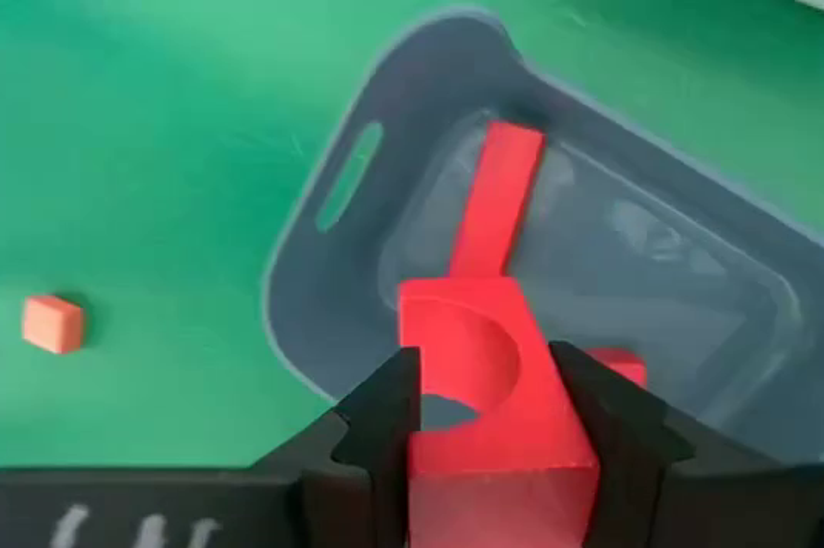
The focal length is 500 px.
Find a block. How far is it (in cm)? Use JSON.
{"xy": [53, 316], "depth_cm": 31.1}
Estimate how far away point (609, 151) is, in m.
0.20
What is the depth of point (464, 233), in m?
0.22
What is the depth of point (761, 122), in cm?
20.1
